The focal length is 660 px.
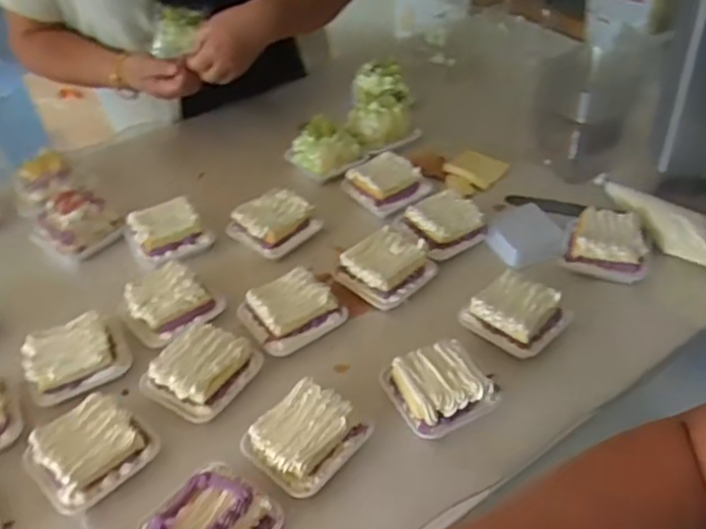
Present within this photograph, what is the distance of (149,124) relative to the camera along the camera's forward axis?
1.083 metres

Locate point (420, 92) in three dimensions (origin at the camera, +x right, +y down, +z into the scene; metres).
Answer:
(0.114, -0.291, 1.108)

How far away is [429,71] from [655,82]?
368mm

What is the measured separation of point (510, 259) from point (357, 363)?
245 millimetres

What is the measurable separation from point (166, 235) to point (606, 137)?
0.603 meters

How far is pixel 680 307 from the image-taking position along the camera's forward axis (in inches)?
28.54

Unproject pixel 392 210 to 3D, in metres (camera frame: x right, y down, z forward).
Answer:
(0.052, -0.072, 0.869)

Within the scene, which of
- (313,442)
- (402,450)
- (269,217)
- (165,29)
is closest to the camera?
(313,442)

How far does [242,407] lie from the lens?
2.198 ft

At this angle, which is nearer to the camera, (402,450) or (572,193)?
(402,450)

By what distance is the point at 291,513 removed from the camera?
597mm

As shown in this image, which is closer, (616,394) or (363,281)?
(616,394)

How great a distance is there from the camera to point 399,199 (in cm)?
88.1

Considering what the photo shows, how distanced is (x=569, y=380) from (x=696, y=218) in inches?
10.43

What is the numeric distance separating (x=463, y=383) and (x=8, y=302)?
723 mm

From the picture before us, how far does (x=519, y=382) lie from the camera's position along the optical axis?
68.4 centimetres

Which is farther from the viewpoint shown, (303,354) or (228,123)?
(228,123)

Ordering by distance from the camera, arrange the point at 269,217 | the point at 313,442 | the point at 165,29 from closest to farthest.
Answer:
the point at 313,442
the point at 269,217
the point at 165,29

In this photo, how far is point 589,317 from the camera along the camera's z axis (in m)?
0.726

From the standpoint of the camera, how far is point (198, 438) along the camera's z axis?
65.7cm

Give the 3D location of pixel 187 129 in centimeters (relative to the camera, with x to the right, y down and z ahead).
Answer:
(-27.2, -22.3, 110.0)

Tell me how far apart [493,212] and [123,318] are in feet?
1.593

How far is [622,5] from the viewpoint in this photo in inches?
41.96
